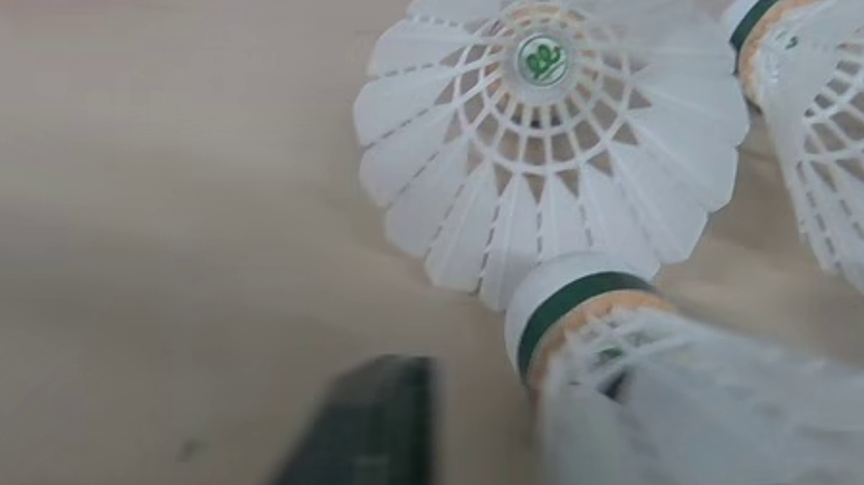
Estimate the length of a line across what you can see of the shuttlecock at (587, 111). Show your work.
Physical span ≈ 7.6 cm
Endpoints: (363, 161), (731, 80)
Span in the image = sqrt((731 - 363)^2 + (161 - 80)^2) = 377 px
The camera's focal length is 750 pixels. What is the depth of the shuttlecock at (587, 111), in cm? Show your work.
Distance = focal length * physical span / span in the image = 750 * 7.6 / 377 = 15.1 cm
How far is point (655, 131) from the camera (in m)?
0.154
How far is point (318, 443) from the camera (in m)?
0.072
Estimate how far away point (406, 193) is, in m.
0.148
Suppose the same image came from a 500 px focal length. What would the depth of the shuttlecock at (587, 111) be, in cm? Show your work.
Distance = focal length * physical span / span in the image = 500 * 7.6 / 377 = 10.1 cm
